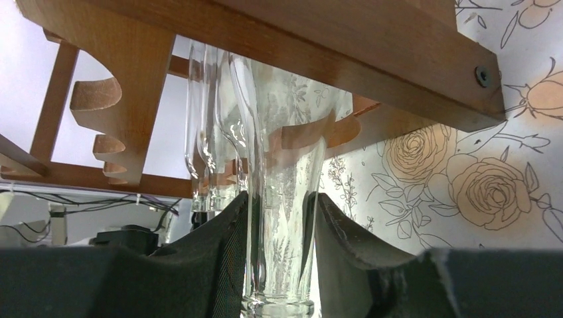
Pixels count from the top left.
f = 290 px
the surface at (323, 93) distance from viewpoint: 0.129 meters
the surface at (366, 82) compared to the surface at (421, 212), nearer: the surface at (366, 82)
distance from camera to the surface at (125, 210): 0.792 meters
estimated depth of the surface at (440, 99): 0.094 meters
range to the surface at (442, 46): 0.095 meters
